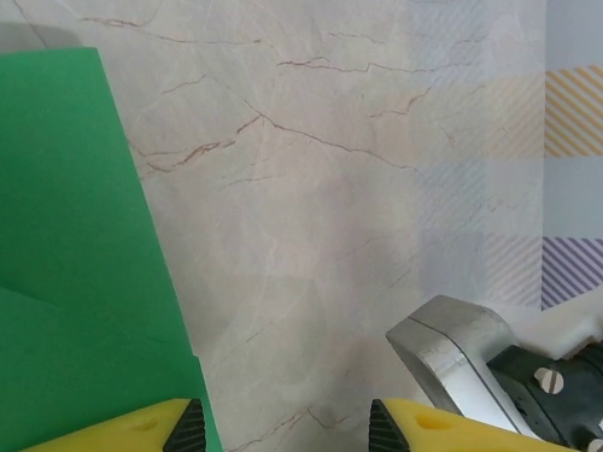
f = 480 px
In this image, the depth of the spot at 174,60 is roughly 96 mm.
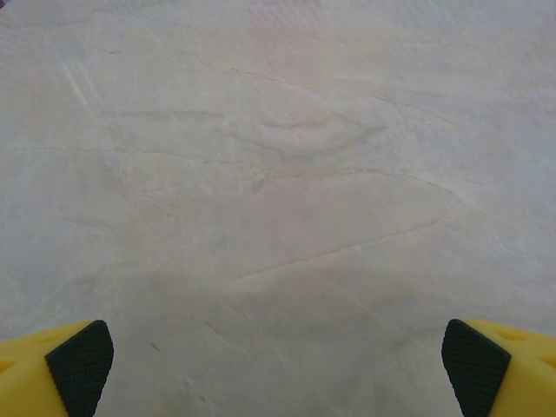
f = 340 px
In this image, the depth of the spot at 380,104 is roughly 213 mm.
